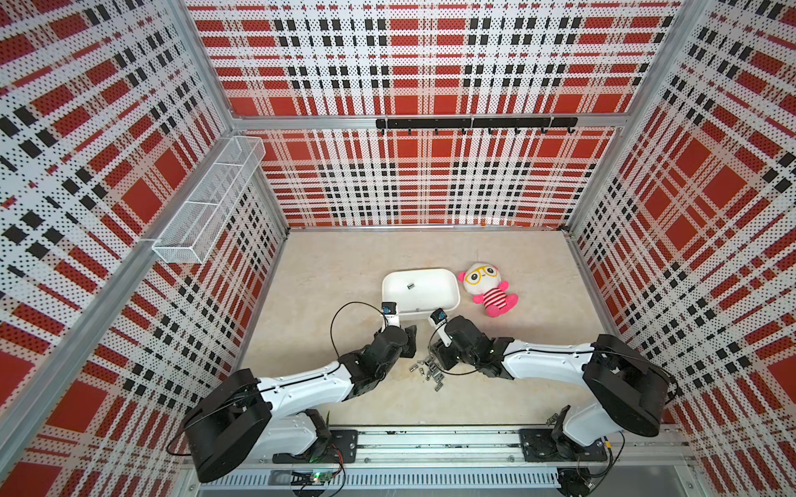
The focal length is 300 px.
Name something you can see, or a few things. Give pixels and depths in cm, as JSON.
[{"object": "white wire mesh basket", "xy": [188, 238], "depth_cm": 69.3}, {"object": "aluminium base rail", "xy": [387, 461], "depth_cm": 74.2}, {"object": "green circuit board", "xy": [318, 478], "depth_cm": 70.1}, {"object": "pink white plush doll", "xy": [481, 280], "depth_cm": 98.6}]
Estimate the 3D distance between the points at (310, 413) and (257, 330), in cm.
41.8
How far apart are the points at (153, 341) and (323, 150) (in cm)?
69.5
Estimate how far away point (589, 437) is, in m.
0.59
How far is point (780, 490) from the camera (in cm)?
56.3
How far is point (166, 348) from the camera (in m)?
0.69
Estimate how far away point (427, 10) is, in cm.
72.3
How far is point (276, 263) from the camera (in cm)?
117.2
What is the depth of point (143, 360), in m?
0.63
